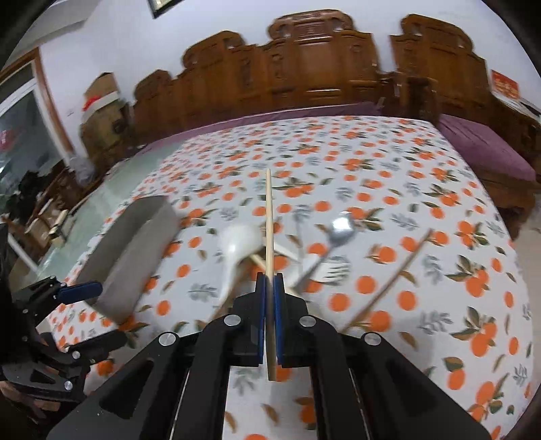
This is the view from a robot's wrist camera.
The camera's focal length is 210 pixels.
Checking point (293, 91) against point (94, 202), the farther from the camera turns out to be point (293, 91).
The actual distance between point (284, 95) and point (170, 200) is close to 105.0cm.
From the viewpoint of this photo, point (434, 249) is 18.1cm away.
